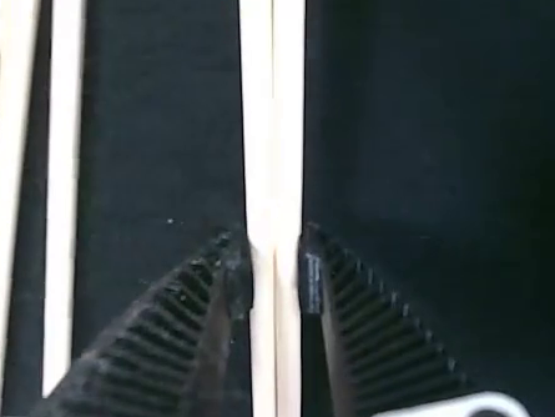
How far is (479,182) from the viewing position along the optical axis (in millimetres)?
144

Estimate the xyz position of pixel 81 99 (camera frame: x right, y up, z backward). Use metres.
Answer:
(-0.049, 0.028, -0.147)

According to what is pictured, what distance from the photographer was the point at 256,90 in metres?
0.14

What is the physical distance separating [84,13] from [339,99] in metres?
0.07

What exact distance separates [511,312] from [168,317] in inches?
3.89

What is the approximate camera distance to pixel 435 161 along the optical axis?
5.59 inches

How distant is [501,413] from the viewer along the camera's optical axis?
0.08 meters

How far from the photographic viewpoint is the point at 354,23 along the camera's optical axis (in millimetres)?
134

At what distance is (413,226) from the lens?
0.15 m

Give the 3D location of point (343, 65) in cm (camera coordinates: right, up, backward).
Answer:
(1.6, 3.5, -13.6)

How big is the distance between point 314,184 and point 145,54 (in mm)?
54

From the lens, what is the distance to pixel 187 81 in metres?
0.14

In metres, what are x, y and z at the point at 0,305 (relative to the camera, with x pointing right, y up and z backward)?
(-0.075, -0.026, -0.165)

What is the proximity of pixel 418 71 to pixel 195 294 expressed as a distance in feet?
0.25

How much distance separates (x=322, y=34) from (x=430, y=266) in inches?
2.68

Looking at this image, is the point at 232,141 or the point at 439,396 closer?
the point at 439,396

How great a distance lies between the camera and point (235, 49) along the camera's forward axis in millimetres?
142

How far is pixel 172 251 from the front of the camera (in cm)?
15.8

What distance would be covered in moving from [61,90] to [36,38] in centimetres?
1.5

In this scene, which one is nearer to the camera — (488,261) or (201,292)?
(201,292)
